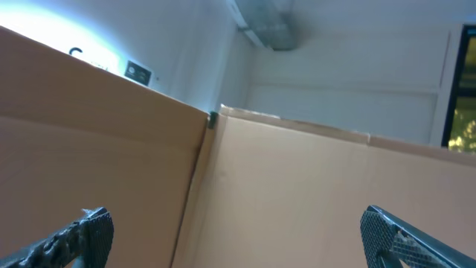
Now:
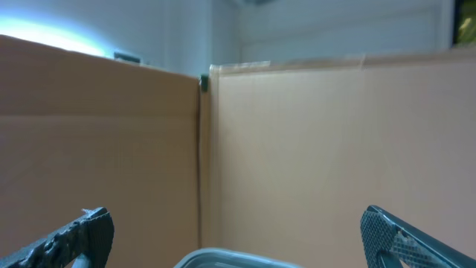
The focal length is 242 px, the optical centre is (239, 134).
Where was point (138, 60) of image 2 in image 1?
[149, 74]
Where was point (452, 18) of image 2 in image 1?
[447, 109]
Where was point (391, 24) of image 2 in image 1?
[393, 99]
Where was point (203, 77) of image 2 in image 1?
[212, 115]
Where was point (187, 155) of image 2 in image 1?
[177, 188]
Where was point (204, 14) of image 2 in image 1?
[223, 48]
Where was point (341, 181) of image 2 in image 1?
[326, 251]
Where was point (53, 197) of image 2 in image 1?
[31, 210]
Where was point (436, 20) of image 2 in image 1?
[434, 107]
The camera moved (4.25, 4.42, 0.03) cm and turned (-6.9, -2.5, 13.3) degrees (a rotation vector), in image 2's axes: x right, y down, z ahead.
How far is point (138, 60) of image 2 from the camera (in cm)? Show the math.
In image 1: (149, 74)
Lens distortion: small
Without the rotation = (149, 74) rotated by (6.9, 2.5, -13.3) degrees = (143, 65)
Shift in x = 143 - 138 = 5 px, too small to triangulate
Depth ~ 191.3 cm
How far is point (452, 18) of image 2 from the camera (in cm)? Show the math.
In image 1: (447, 109)
Lens distortion: small
Without the rotation = (447, 109) rotated by (6.9, 2.5, -13.3) degrees = (458, 25)
Shift in y = 25 - 18 = 7 px, too small to triangulate
Depth ~ 154.0 cm
